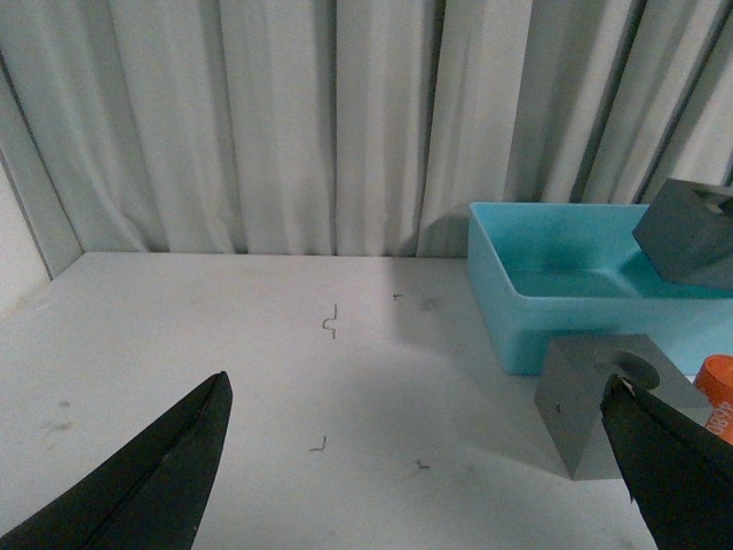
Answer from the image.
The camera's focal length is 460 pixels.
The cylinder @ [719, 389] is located 38.0cm from the end effector's fingertips.
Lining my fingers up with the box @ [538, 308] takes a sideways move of 15.2cm to the right.
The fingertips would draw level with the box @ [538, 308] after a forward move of 27.8cm.
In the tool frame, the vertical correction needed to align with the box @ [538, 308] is 16.5cm down.
